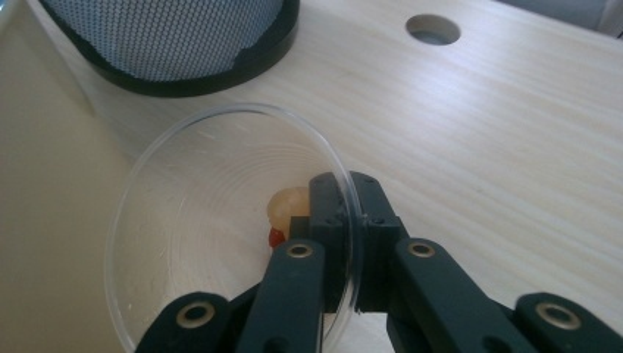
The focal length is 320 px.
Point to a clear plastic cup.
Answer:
(213, 221)

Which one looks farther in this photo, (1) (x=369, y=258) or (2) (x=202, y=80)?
(2) (x=202, y=80)

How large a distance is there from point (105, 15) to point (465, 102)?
0.800ft

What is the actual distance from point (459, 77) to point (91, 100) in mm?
285

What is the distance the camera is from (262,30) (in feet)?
0.77

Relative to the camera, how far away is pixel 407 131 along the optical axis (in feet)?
0.73

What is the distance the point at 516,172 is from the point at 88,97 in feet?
1.01

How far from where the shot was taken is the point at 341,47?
271 mm

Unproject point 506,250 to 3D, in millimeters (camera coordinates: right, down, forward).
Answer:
(109, 41, 177)

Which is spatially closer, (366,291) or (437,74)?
(366,291)

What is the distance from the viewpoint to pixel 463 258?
174 millimetres

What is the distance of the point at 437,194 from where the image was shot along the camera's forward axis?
0.20 meters

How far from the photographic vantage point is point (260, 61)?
24.7 centimetres

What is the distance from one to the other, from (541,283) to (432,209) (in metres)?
0.07

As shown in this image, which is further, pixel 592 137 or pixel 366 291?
pixel 592 137

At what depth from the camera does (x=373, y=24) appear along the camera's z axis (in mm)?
291

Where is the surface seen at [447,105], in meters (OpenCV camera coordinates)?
(0.102, -0.054, 0.236)

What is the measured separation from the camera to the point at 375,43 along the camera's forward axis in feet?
0.90
